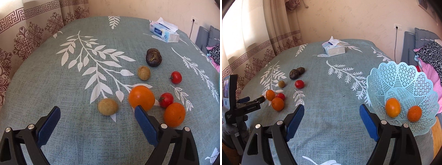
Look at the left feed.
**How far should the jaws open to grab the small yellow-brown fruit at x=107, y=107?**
0.029 m, roughly.

